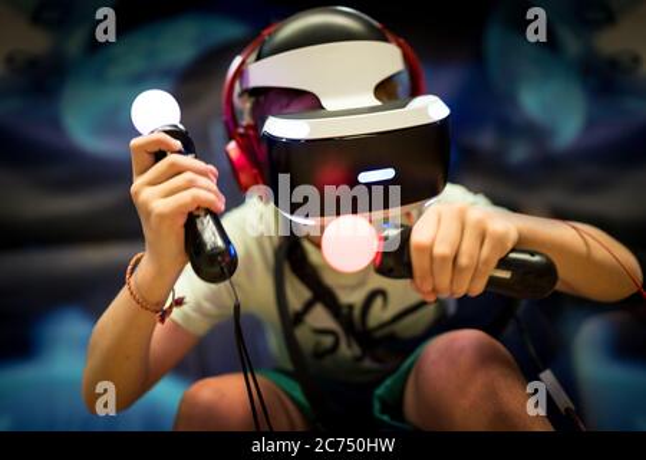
The virtual reality headset at pixel 342,117 sits thirty-two inches from the camera.
The finger gripping controller at pixel 501,278 lies at roughly thirty-one inches from the camera.
The image puts the red headphone at a depth of thirty-eight inches.
The estimated depth of the white glowing ball at pixel 349,243 from the camera is thirty-one inches.
In this image, the depth of the beaded bracelet is roughly thirty-four inches.
Straight-line distance, the beaded bracelet at pixel 147,305 to the finger gripping controller at pixel 501,278: thirteen inches.
